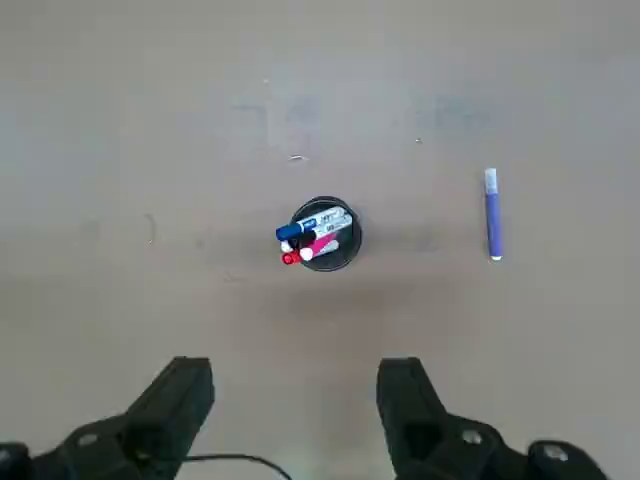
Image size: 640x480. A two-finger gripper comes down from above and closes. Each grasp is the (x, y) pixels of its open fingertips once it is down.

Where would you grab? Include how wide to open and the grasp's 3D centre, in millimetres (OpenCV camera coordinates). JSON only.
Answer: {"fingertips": [[295, 275], [296, 203]], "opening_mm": 89, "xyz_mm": [-33, -5, 471]}

